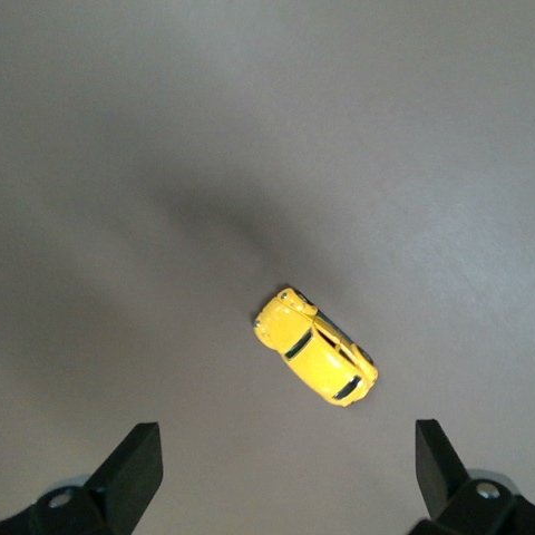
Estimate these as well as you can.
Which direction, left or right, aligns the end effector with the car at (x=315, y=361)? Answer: Right
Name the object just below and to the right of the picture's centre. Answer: A yellow toy car
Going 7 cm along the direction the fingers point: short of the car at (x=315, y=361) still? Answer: Yes
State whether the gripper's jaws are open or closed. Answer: The gripper's jaws are open, with a wide gap between them.
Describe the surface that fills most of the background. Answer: It is a plain, smooth-looking grey surface with soft shadows and no printed pattern.
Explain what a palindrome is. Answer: A palindrome is a word or phrase that reads the same forwards and backwards, such as "level".
